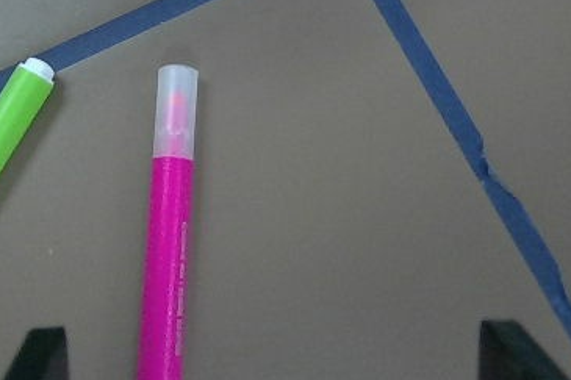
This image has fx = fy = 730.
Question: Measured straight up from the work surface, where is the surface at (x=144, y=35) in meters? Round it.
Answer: It's 0.00m up.

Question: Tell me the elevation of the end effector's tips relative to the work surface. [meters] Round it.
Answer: The drop is 0.11m.

